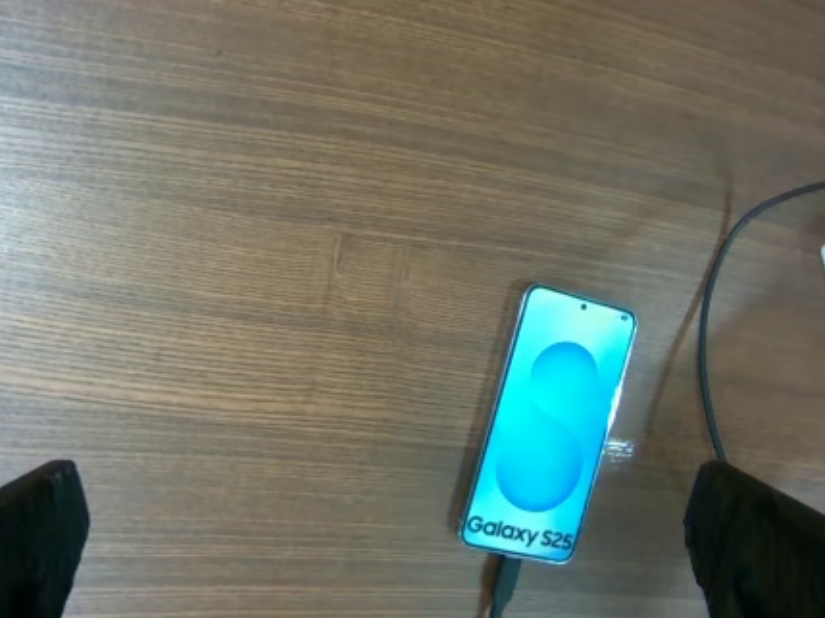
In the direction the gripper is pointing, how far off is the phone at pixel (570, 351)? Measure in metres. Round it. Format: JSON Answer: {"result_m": 0.22}
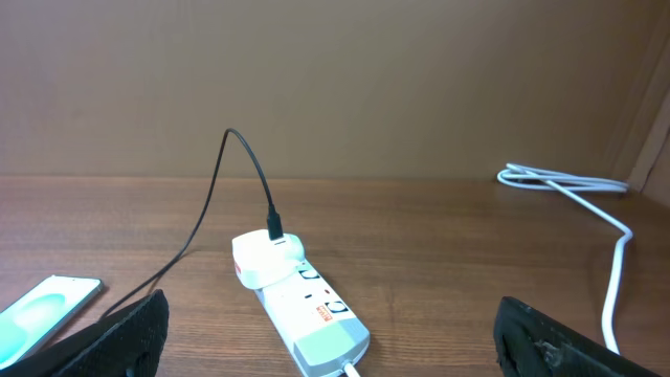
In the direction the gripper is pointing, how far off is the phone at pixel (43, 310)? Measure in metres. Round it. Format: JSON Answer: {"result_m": 0.18}
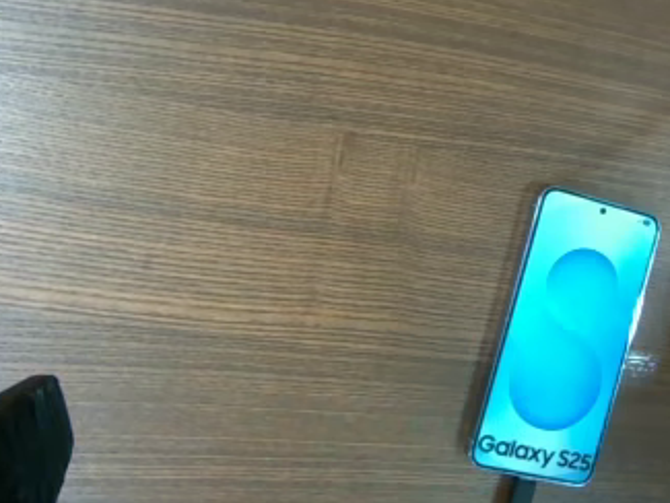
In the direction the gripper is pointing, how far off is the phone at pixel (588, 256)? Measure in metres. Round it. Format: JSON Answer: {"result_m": 0.22}
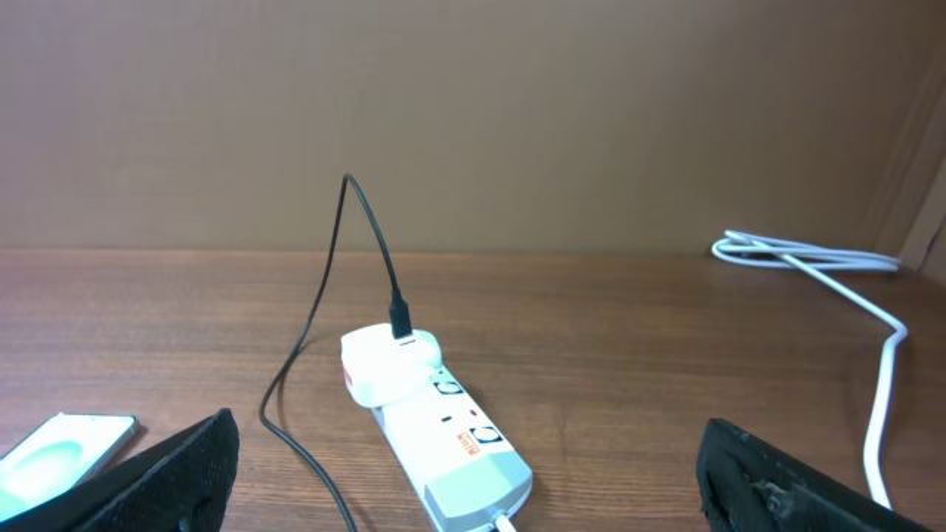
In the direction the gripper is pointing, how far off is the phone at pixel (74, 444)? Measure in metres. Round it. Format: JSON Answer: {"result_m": 0.17}
